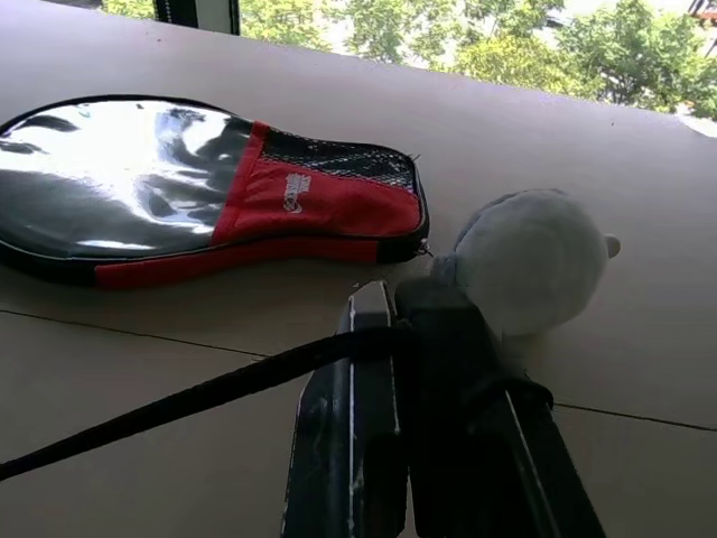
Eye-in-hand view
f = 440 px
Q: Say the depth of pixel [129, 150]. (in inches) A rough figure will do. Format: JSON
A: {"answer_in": 11}
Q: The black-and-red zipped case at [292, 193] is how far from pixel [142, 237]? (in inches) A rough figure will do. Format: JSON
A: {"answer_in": 3}
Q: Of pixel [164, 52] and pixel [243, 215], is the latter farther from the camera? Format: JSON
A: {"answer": false}
